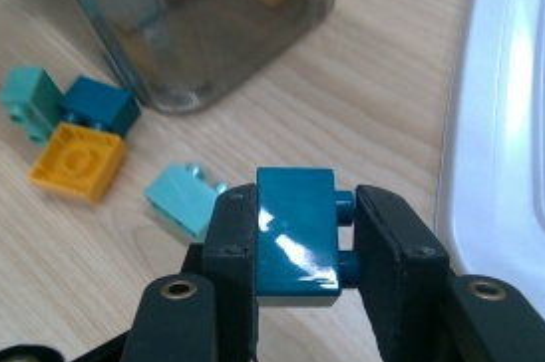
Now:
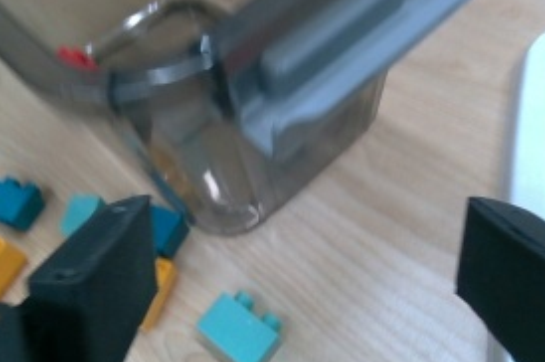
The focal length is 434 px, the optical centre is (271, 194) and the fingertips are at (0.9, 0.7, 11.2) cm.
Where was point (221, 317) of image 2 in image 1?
[170, 183]
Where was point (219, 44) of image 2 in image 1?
out of view
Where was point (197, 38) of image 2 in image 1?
out of view
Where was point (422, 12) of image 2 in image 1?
out of view
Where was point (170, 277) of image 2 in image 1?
[117, 153]
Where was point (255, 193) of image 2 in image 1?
[210, 73]
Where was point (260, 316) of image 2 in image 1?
[211, 185]
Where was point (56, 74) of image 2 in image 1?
out of view
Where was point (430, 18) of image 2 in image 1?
out of view
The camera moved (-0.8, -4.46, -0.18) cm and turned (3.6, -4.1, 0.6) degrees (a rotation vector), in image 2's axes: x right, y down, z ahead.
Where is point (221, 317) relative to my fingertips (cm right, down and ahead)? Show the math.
In image 1: (170, 183)
Lens distortion: small
Without the rotation = (170, 183) rotated by (-3.6, 4.1, -0.6) degrees = (202, 211)
Shift in y = 211 - 317 = -106 px
Pixels from centre = 211 - 194 = 17 px
Depth = (focal length * move down - pixels from centre * move ahead) / shift = (434 * (-4.46) - 17 * (-0.18)) / (-106) = (-1935.64 - (-3.06)) / (-106) = -1932.58 / (-106) = 18.2 cm
Right of the camera = (x - centre x) * depth / focal length = (221 - 271) * 18.2 / 434 = -2.1 cm
Down from the camera = (y - centre y) * depth / focal length = (317 - 194) * 18.2 / 434 = 5.2 cm
Offset = (right, down, depth) - fingertips = (-2.1, 5.2, 18.2) - (0.9, 0.7, 11.2) = (-3.0, 4.5, 7.0) cm
If I closed now, would that point be between the fingertips? no
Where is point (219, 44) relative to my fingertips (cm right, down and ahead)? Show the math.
In image 1: out of view, so can't triangulate
Depth by eye ≈ 10.3 cm
Right of the camera = (x - centre x) * depth / focal length = (219 - 271) * 10.3 / 434 = -1.2 cm
Down from the camera = (y - centre y) * depth / focal length = (44 - 194) * 10.3 / 434 = -3.6 cm
Offset = (right, down, depth) - fingertips = (-1.2, -3.6, 10.3) - (0.9, 0.7, 11.2) = (-2.1, -4.3, -0.9) cm
If I closed now, would that point be between the fingertips? no
